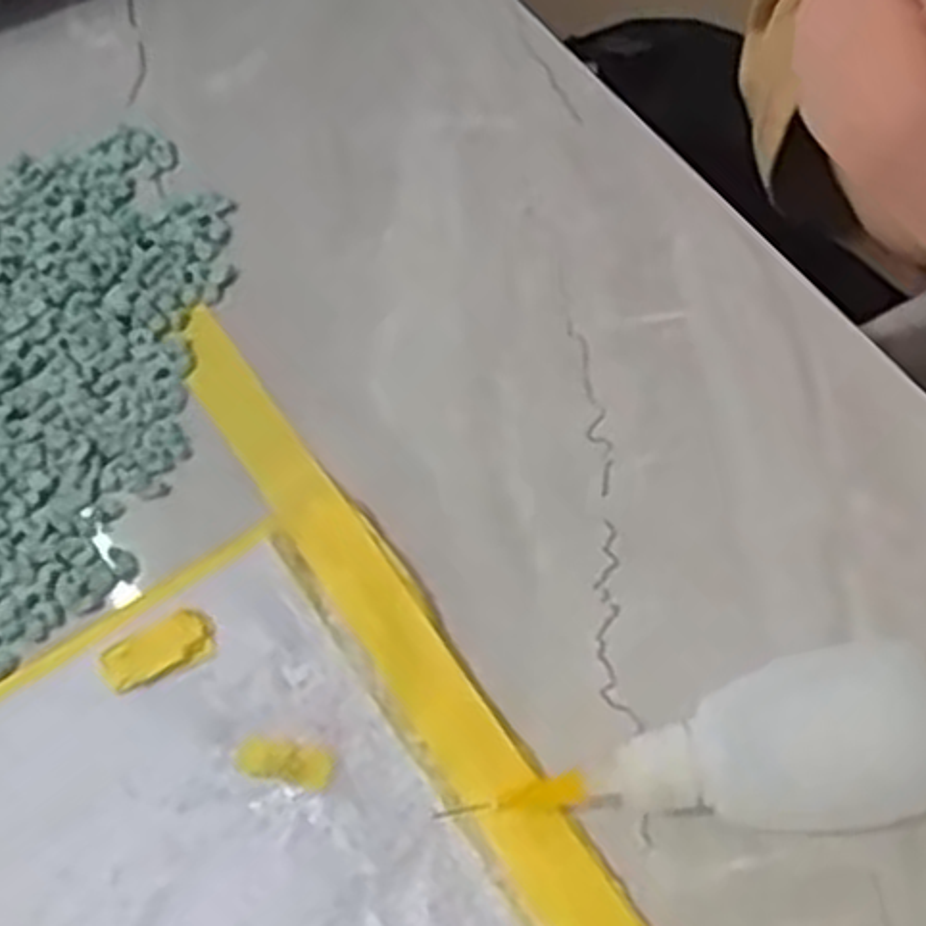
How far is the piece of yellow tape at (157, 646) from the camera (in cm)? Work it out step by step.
Edge pixels: (102, 677), (213, 623)
True span ≈ 2.7 cm
Span in pixels = √((213 - 102)² + (677 - 623)²) = 123 px
Focal length ≈ 1300 px
Distance = focal length × true span / span in pixels = 1300 × 2.7 / 123 = 28.5 cm
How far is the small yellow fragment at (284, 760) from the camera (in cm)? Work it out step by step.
Edge pixels: (235, 750), (334, 773)
True span ≈ 2.1 cm
Span in pixels = √((334 - 235)² + (773 - 750)²) = 102 px
Distance = focal length × true span / span in pixels = 1300 × 2.1 / 102 = 26.8 cm
